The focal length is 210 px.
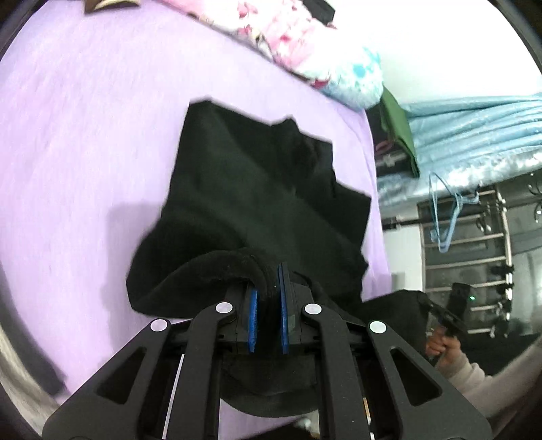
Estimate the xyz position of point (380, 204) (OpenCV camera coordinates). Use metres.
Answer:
(0.609, -0.089, 1.013)

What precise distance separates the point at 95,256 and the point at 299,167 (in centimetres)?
40.3

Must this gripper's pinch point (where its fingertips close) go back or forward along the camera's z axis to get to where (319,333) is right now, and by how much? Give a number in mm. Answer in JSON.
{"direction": "back", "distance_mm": 64}

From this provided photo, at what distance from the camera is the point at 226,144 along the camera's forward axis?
0.34m

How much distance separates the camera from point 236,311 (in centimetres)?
8.1

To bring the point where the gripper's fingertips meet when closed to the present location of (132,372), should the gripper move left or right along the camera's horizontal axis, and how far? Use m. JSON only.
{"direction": "left", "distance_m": 0.046}

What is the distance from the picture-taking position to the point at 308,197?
43.6 cm

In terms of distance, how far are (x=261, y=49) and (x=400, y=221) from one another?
83.5cm

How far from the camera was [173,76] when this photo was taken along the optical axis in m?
0.30

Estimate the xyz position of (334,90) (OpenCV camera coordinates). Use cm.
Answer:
(23.4, -46.4, 61.0)

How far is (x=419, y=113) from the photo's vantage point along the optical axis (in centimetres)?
89.8

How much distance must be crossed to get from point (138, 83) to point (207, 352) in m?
0.41

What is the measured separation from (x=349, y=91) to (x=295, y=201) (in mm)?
531

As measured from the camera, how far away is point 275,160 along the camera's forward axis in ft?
1.33

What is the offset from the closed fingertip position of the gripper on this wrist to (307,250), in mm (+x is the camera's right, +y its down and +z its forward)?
(74, 22, 264)

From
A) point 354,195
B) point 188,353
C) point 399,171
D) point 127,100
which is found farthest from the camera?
point 399,171

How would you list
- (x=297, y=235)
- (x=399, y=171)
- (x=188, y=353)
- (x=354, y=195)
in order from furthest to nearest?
(x=399, y=171) > (x=354, y=195) > (x=297, y=235) > (x=188, y=353)

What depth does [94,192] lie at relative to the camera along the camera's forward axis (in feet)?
0.67

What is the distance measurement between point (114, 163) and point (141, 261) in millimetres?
146

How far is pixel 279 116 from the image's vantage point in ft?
1.54

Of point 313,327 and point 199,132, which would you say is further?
point 199,132

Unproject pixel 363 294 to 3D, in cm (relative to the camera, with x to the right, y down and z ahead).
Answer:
(26.9, 20.7, 51.6)

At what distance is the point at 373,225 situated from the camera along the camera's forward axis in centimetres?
63.1

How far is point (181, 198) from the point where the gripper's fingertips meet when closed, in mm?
200

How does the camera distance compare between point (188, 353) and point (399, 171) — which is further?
point (399, 171)

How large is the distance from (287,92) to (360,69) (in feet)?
1.07

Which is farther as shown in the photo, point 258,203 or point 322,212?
point 322,212
